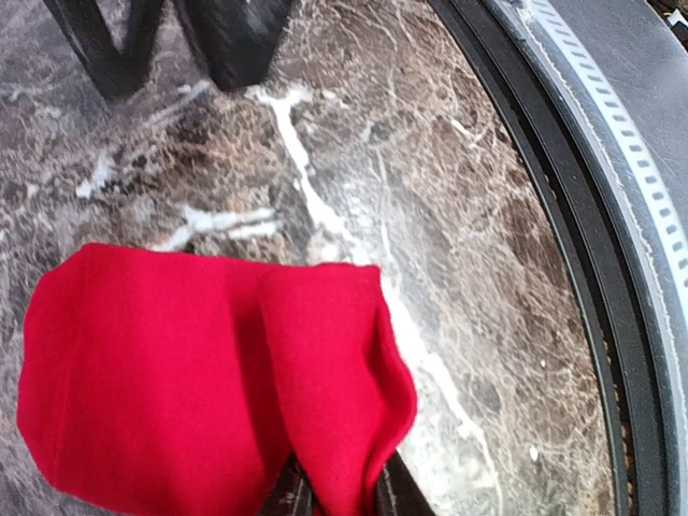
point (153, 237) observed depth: 108 millimeters
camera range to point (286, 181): 122 millimeters
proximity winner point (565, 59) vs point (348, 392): point (348, 392)
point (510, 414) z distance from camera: 111 millimeters
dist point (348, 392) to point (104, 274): 79 millimeters
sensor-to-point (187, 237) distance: 110 millimeters
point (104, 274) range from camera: 97 millimeters
